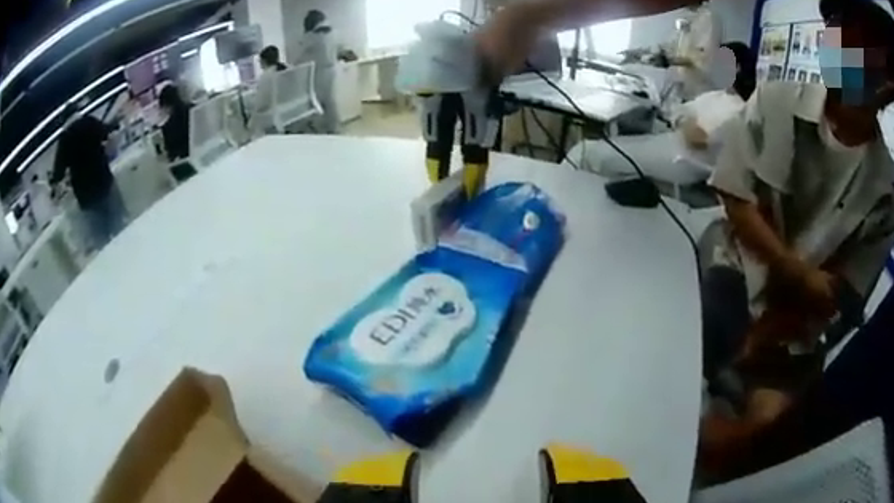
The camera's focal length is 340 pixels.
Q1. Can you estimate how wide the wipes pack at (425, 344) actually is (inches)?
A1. Looks like 4.8 in.

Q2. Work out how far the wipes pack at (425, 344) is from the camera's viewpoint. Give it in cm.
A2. 24.2 cm or so.

